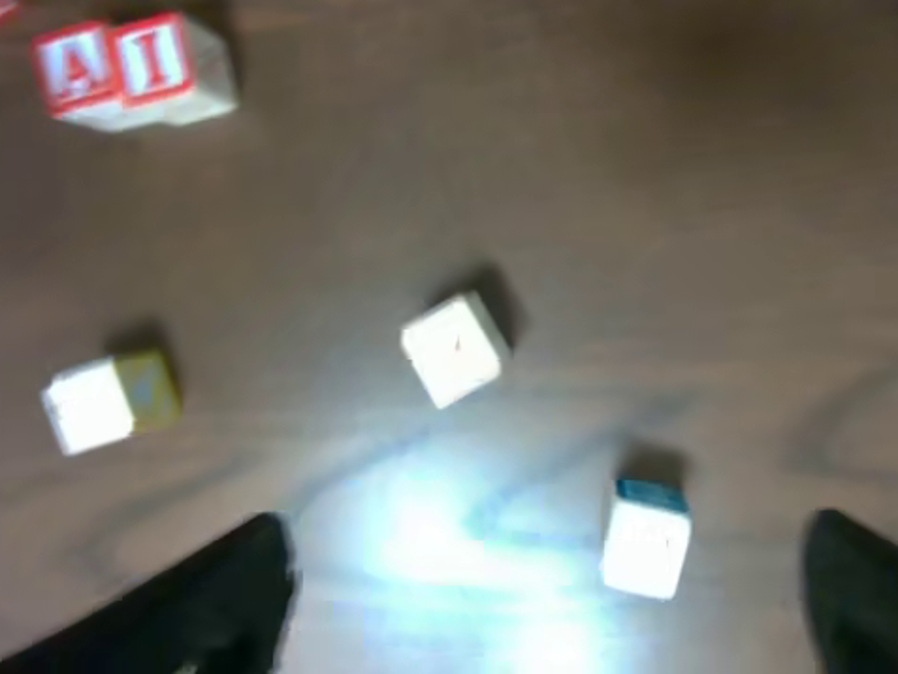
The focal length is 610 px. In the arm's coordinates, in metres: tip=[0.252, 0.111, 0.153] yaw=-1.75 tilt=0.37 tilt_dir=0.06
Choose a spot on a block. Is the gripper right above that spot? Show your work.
Block: at (646, 543)
Where the gripper would land: (576, 389)
Offset right in the picture ≈ 0.028 m
Offset up in the picture ≈ -0.055 m
Picture right, in the arm's axes = (cos(yaw), sin(yaw)) = (cos(-1.75), sin(-1.75)) = (-0.178, -0.984)
Picture up, in the arm's axes = (-sin(yaw), cos(yaw)) = (0.984, -0.178)
Move = offset right * picture right + offset up * picture up = 0.028 * (-0.178, -0.984) + (-0.055) * (0.984, -0.178) = (-0.059, -0.018) m
New position = tip + move = (0.252, 0.111) + (-0.059, -0.018) = (0.193, 0.093) m
Length of the move = sqrt((-0.059)^2 + (-0.018)^2) = 0.062 m
Lined up (within 0.02 m)? 0.062 >= 0.02, so no
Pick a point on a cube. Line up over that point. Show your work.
Cube: at (112, 401)
Where the gripper would land: (576, 389)
Offset right in the picture ≈ -0.187 m
Offset up in the picture ≈ -0.003 m
Picture right, in the arm's axes = (cos(yaw), sin(yaw)) = (cos(-1.75), sin(-1.75)) = (-0.178, -0.984)
Picture up, in the arm's axes = (-sin(yaw), cos(yaw)) = (0.984, -0.178)
Move = offset right * picture right + offset up * picture up = -0.187 * (-0.178, -0.984) + (-0.003) * (0.984, -0.178) = (0.030, 0.185) m
New position = tip + move = (0.252, 0.111) + (0.030, 0.185) = (0.282, 0.296) m
Length of the move = sqrt(0.030^2 + 0.185^2) = 0.187 m
Already lined up (within 0.02 m)? 0.187 >= 0.02, so no
